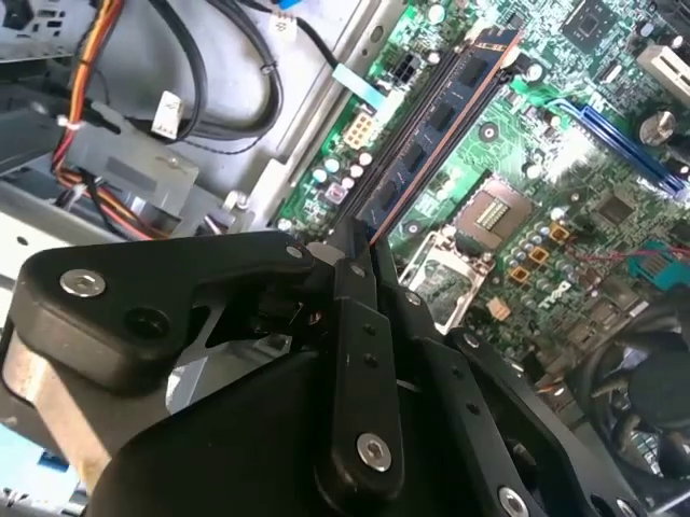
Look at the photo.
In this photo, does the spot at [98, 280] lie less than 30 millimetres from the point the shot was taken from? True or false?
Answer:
False
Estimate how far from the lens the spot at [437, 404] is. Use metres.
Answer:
0.082 metres
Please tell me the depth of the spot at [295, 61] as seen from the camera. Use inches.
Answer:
9.8 inches
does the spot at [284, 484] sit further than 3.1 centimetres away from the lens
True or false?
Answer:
True
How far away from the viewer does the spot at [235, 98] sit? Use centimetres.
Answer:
25.8 centimetres
